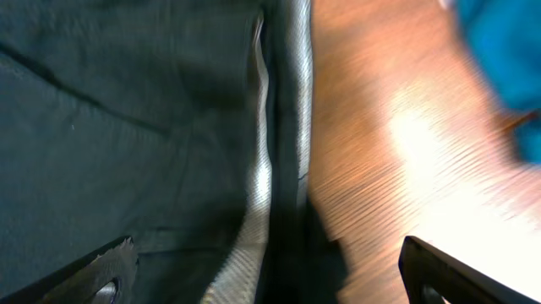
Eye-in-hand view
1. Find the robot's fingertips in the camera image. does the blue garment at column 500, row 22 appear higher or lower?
higher
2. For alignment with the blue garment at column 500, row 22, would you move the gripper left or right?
right
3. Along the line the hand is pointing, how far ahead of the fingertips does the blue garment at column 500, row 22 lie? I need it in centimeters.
16.3
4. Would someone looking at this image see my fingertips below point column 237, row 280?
no
